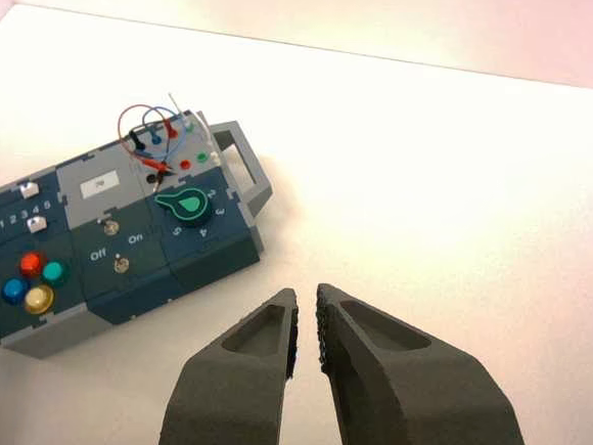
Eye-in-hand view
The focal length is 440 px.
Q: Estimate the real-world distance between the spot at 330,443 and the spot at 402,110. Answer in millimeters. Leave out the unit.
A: 469
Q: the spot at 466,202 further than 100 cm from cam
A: no
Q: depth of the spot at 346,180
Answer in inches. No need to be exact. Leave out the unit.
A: 24
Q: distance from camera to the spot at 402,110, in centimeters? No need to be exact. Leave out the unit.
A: 66
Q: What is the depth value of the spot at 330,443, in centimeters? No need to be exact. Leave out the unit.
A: 47
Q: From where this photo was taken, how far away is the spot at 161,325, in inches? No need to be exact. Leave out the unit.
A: 21
